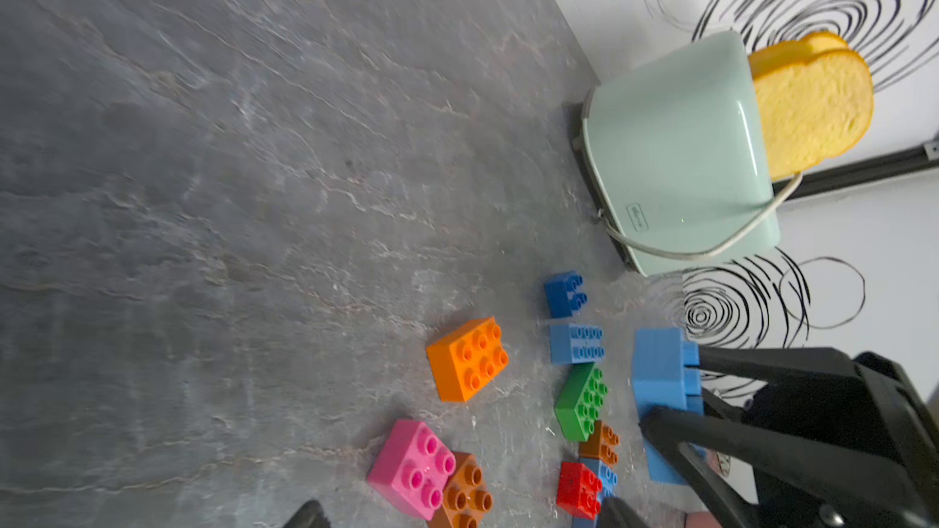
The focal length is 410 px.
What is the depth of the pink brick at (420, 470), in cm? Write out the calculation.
Real span ≈ 3.6 cm
Endpoints: (381, 451), (445, 483)
Span in the image = √((445 − 381)² + (483 − 451)²) = 72 px
Distance from the camera = focal length × real span ÷ span in the image = 410 × 3.6 ÷ 72 = 20.5 cm
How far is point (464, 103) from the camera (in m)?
0.303
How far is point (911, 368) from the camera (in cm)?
61.0
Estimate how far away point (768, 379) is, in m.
0.178
